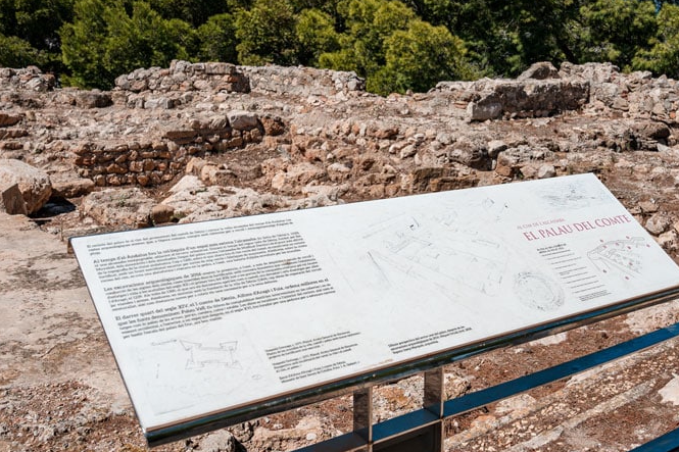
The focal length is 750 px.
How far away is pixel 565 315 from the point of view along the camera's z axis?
99.9 inches

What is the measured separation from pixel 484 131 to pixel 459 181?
239 cm

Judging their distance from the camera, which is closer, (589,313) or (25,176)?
(589,313)

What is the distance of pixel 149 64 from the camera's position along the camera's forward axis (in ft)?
97.0

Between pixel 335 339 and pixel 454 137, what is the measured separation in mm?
9238

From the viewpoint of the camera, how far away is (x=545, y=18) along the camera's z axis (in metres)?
21.0

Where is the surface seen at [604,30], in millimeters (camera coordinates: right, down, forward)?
(7535, -5572, 20456)

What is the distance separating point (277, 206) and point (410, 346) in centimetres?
712

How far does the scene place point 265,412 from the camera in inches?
79.5

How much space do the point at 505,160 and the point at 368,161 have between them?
2.01m

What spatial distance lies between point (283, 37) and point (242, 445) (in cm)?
2541

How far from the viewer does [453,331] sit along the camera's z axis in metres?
2.36

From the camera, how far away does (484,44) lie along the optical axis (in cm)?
2259

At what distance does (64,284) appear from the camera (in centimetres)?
688

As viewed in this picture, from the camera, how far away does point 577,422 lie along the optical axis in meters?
3.96

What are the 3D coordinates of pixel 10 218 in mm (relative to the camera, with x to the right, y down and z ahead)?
(-3718, -94, 9122)

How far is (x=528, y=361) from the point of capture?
549 centimetres

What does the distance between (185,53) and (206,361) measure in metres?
29.0

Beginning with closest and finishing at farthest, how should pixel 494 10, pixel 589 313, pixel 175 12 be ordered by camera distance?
pixel 589 313, pixel 494 10, pixel 175 12

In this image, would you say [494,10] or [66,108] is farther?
[494,10]

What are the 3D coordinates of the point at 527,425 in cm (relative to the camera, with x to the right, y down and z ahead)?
(108, 115, 426)

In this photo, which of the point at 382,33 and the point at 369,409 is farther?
the point at 382,33

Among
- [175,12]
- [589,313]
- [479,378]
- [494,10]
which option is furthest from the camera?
[175,12]
